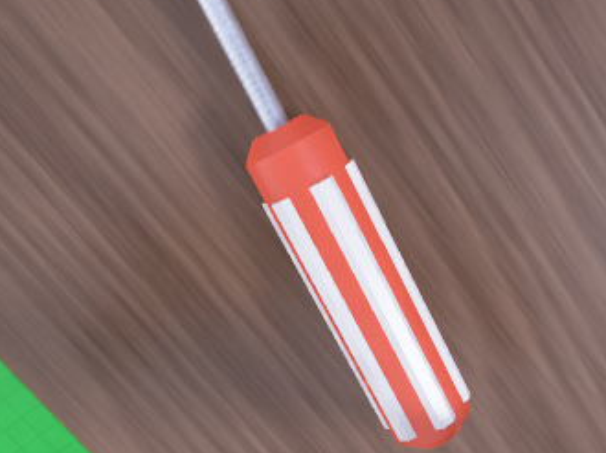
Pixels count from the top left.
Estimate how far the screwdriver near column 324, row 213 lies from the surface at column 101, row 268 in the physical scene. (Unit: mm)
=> 47 mm
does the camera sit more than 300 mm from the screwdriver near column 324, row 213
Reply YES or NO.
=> NO
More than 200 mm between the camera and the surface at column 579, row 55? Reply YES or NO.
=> NO
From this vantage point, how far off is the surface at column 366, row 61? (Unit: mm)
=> 114 mm
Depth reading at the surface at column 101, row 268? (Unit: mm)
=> 125 mm
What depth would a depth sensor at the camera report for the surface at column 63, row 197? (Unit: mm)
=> 123 mm
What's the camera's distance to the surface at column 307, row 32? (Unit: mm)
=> 113 mm
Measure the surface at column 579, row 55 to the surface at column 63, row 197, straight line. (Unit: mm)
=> 93 mm
